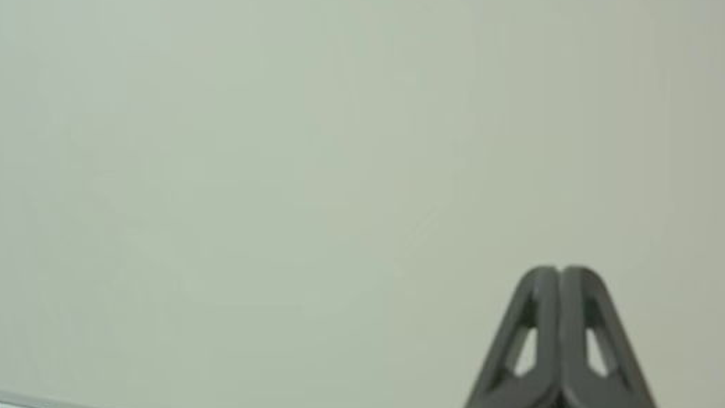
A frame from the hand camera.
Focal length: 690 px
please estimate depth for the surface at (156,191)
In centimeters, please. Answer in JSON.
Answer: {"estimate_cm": 85.9}
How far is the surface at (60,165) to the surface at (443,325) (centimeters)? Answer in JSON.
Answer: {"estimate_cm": 46.1}
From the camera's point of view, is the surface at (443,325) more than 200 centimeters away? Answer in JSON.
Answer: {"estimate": false}
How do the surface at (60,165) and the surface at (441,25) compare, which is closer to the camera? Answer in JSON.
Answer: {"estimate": "surface at (441,25)"}
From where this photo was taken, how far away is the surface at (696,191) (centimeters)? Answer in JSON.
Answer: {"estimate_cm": 70.7}
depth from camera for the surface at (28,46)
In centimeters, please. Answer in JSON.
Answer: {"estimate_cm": 80.5}
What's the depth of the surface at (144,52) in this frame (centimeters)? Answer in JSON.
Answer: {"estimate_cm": 78.0}
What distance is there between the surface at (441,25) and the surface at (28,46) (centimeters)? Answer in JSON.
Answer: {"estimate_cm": 41.6}
